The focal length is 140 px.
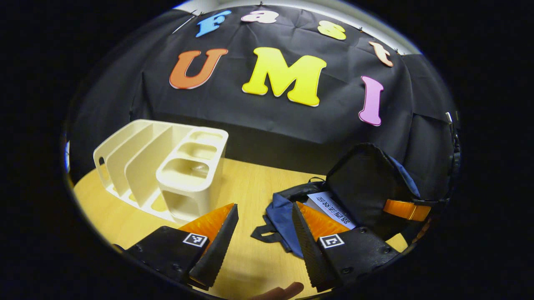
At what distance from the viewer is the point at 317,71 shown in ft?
1.501

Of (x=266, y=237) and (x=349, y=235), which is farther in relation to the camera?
(x=266, y=237)

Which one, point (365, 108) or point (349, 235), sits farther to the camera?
point (365, 108)

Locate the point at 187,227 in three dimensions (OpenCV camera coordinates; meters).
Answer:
(-0.064, 0.070, 0.076)

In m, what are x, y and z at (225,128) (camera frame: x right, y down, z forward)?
(-0.177, -0.115, 0.547)

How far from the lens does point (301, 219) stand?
0.343 feet

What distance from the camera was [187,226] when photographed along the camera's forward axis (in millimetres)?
77

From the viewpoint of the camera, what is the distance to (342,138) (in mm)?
542

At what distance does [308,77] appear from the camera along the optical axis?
18.63 inches

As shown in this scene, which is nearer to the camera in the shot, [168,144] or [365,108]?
[168,144]

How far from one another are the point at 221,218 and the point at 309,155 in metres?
0.547

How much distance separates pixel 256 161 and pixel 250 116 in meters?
0.231

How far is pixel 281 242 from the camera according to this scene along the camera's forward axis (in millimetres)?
213

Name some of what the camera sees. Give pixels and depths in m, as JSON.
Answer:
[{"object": "white book", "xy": [333, 208], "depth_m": 0.275}, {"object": "black strap", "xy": [264, 235], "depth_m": 0.226}, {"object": "cream bookshelf", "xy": [167, 175], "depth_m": 0.177}]

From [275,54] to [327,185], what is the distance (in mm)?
637

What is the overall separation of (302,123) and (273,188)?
1.085 ft

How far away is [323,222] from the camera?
95mm

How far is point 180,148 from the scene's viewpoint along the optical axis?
247 mm
